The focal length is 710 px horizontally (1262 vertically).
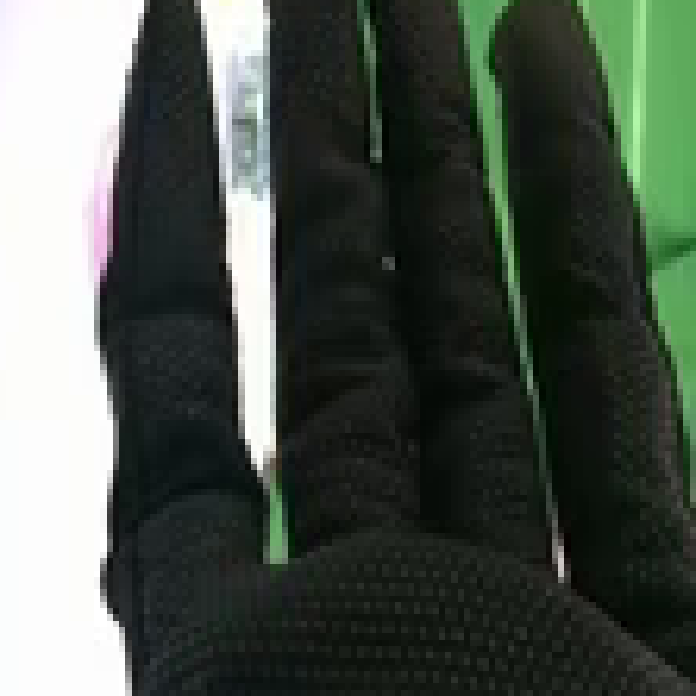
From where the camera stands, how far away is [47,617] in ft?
0.782

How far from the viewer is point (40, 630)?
23.4 centimetres

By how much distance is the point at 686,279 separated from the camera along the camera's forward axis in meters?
1.359

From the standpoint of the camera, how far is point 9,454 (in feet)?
0.705

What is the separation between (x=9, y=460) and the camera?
21.5cm

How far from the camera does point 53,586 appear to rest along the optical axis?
24.0 centimetres

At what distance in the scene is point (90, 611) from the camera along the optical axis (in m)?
0.264

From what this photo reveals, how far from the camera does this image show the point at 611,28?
126.9 centimetres

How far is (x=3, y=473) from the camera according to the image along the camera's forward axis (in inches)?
8.34
